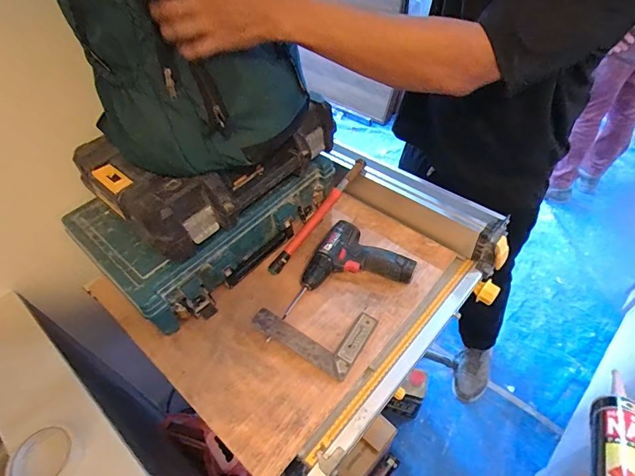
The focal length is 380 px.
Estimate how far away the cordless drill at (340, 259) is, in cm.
70.1
